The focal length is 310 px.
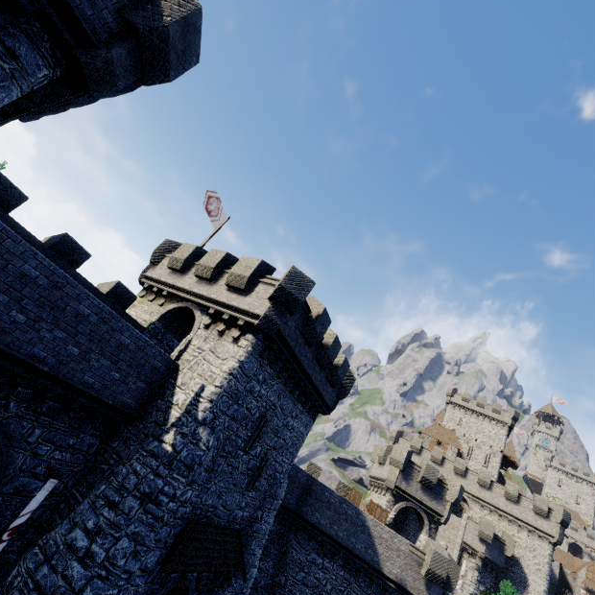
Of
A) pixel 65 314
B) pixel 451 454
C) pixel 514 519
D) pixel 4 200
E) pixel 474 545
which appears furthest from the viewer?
pixel 451 454

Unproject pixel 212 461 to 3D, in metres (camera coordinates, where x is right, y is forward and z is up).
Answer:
(-3.44, 12.30, -6.59)

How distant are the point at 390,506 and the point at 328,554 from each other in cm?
811

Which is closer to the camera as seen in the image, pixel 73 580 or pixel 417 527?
pixel 73 580

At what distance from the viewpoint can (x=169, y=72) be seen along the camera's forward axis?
7.54 meters

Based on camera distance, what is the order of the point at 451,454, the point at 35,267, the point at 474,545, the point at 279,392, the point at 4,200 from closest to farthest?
the point at 35,267 < the point at 4,200 < the point at 279,392 < the point at 474,545 < the point at 451,454

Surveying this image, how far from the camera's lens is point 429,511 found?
2723 cm

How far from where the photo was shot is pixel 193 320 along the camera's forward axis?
17.1 meters

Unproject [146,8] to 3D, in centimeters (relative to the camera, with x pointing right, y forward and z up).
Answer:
(-323, 651, 617)

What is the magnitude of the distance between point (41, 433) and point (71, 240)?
7.52m

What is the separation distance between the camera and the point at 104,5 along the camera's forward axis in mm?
6074

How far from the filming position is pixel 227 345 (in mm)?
13456

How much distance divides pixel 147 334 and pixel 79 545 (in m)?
8.79

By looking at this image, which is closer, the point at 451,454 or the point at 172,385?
the point at 172,385

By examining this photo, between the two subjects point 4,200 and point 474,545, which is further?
point 474,545

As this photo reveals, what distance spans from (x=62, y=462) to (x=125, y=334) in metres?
5.05

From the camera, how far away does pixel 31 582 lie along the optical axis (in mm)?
8954

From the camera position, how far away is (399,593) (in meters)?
21.5

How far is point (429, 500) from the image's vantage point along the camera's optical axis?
90.3 feet

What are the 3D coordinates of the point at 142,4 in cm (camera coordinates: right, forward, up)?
(-331, 650, 625)

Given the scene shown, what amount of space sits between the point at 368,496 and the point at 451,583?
356 inches

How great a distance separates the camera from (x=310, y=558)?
21660 mm

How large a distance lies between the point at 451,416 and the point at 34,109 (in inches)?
2686
